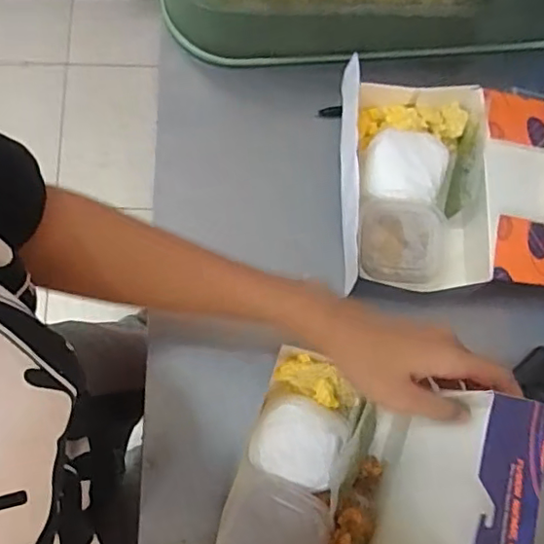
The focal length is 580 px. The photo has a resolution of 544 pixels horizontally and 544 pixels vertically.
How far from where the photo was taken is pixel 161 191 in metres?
0.59

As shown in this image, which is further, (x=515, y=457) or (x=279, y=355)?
(x=279, y=355)

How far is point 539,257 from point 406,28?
0.820ft

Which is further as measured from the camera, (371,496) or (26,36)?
(26,36)

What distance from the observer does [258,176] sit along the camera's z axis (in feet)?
1.95

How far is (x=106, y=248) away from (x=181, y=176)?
24.8 centimetres

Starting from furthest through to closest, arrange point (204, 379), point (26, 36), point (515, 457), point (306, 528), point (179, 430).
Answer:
point (26, 36)
point (204, 379)
point (179, 430)
point (306, 528)
point (515, 457)

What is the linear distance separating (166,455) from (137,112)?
1.14 metres

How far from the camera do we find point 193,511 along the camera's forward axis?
458mm

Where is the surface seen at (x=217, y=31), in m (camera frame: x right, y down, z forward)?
(-0.052, -0.224, 0.562)

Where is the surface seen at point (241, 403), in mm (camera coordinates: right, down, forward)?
(-29, 124, 537)

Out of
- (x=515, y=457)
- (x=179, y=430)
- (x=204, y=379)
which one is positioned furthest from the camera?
(x=204, y=379)

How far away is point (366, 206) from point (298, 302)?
18.7cm

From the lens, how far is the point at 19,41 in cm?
146.4

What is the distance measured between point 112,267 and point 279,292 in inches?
4.19

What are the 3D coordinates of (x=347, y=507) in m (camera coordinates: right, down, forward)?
(0.058, 0.180, 0.432)

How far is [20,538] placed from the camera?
231 millimetres

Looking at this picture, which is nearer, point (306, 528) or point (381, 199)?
point (306, 528)

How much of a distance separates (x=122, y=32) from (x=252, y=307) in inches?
52.24

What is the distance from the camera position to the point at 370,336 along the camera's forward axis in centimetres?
35.5

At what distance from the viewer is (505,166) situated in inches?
19.69

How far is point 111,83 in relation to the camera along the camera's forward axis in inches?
57.56

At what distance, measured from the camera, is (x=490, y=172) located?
0.49m
